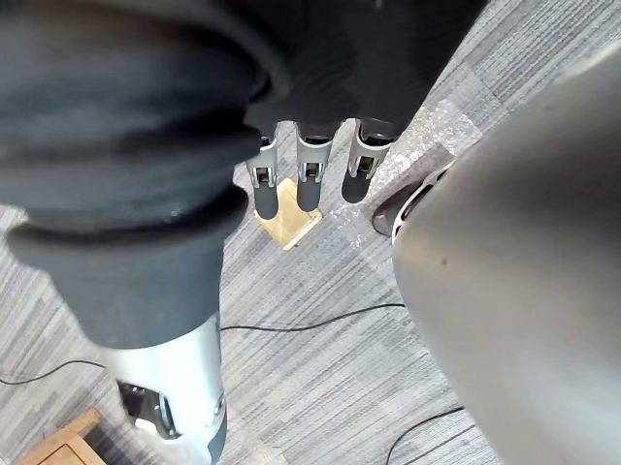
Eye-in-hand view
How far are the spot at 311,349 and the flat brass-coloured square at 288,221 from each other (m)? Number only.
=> 0.282
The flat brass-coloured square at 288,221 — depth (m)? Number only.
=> 0.604
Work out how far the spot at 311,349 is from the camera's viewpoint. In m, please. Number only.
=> 0.635
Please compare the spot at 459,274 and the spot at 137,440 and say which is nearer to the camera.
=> spot at 459,274
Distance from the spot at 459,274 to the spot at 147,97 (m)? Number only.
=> 0.097
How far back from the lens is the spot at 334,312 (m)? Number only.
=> 0.611
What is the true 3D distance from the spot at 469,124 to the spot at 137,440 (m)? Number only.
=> 1.085
